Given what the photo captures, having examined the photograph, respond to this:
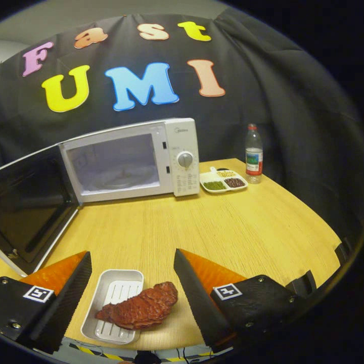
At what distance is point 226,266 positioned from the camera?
0.791 feet

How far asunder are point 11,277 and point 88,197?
0.377 metres

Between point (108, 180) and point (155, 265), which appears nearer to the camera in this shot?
point (155, 265)

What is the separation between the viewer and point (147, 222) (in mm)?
375

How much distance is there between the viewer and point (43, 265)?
0.208 metres

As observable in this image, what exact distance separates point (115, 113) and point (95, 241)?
0.712m

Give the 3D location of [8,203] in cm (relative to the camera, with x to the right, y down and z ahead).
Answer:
(-29.3, 4.1, 16.6)

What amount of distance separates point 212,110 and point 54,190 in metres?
0.824

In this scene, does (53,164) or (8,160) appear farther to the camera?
(8,160)

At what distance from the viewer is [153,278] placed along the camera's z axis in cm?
22.5

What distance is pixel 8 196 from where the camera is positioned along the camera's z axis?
0.544 ft

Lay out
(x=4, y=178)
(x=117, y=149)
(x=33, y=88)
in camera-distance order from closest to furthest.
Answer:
(x=4, y=178)
(x=117, y=149)
(x=33, y=88)

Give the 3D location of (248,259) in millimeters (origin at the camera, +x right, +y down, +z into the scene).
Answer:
(130, 149, 249)

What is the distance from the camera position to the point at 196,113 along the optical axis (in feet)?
2.607

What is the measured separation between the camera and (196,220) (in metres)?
0.371

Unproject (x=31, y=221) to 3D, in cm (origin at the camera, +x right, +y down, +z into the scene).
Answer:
(-29.5, 9.3, 22.1)

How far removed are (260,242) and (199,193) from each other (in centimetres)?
25.5

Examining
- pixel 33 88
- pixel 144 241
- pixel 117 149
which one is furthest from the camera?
pixel 33 88

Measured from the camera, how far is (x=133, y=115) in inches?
29.46

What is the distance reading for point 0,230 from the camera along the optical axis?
5.01 inches

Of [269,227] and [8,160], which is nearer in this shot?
[269,227]

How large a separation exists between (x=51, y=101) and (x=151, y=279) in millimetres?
1039

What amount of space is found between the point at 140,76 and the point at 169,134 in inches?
23.10
